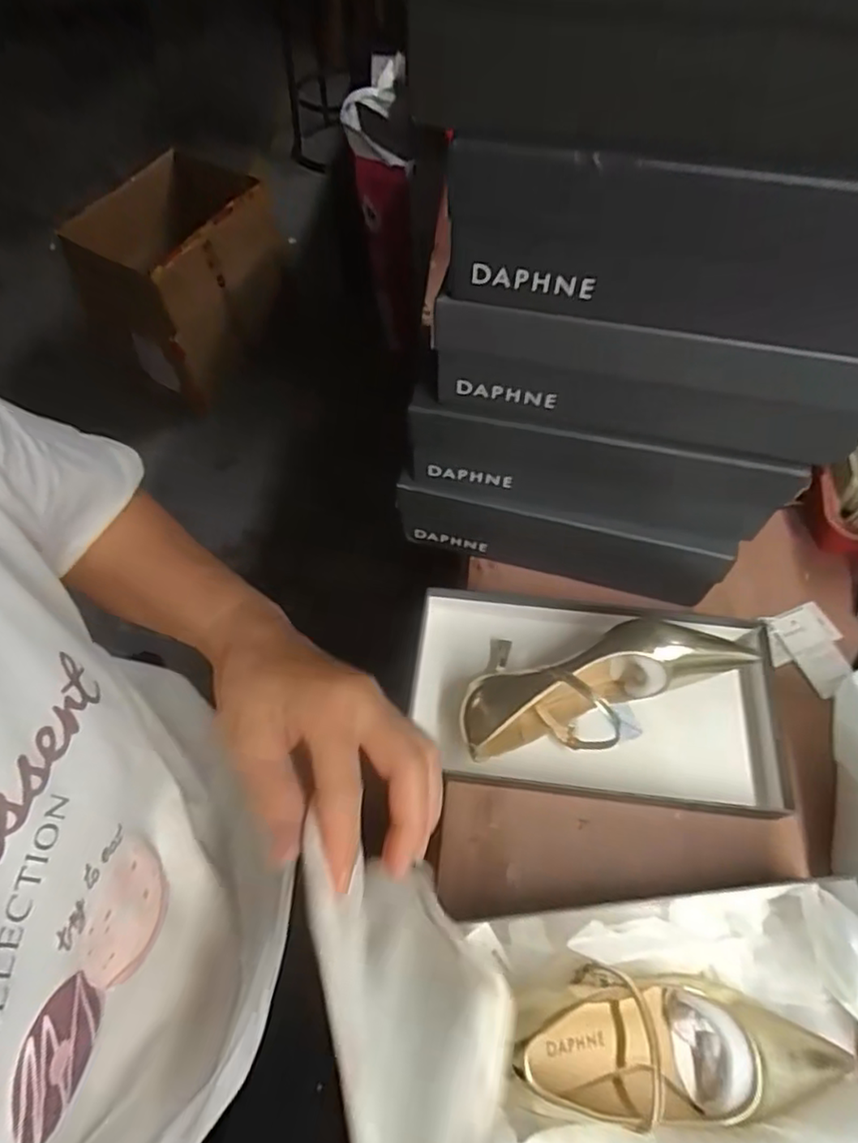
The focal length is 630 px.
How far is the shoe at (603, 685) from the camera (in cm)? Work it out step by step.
Opposite edges: (469, 753), (749, 647)
Actual size across the view: about 25.1 cm
Size in the image = sqrt((749 - 469)^2 + (753 - 647)^2) = 299 px
Distance from the camera = focal length * actual size / size in the image = 630 * 25.1 / 299 = 52.9 cm
